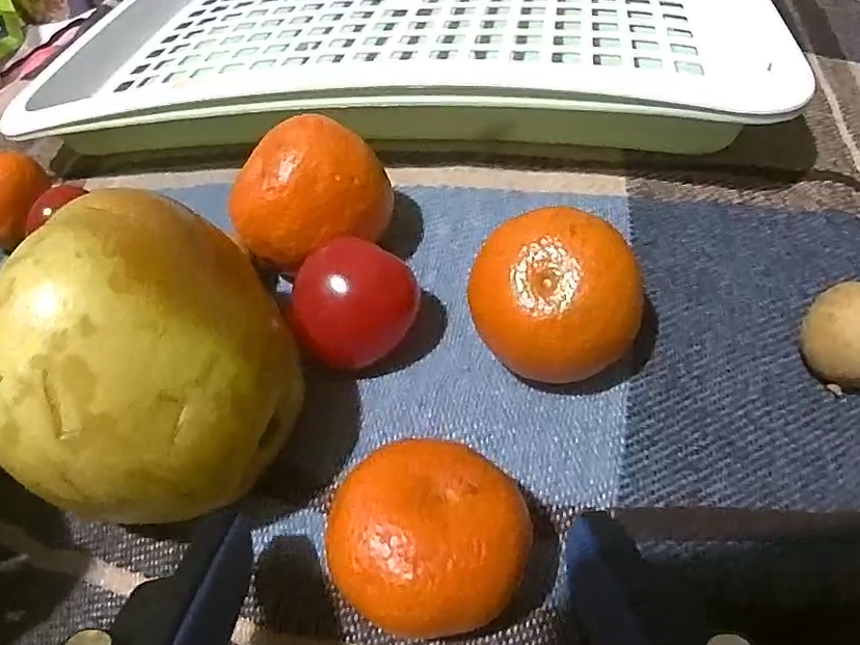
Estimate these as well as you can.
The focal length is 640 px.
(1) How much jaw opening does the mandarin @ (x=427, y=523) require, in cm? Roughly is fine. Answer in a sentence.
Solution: Side to side, the width of the mandarin @ (x=427, y=523) is about 3 centimeters.
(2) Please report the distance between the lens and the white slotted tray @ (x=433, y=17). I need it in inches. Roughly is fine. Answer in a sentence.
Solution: The distance between the lens and the white slotted tray @ (x=433, y=17) is 10 inches.
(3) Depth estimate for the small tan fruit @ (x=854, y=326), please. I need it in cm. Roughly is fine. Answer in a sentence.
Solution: Relative to the camera, the small tan fruit @ (x=854, y=326) sits at a depth of 12 centimeters.
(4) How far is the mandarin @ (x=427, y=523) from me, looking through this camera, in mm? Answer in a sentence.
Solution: The distance between the lens and the mandarin @ (x=427, y=523) is 101 millimeters.
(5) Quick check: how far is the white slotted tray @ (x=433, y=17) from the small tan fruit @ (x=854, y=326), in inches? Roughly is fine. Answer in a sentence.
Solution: The distance separating the white slotted tray @ (x=433, y=17) and the small tan fruit @ (x=854, y=326) is roughly 9 inches.
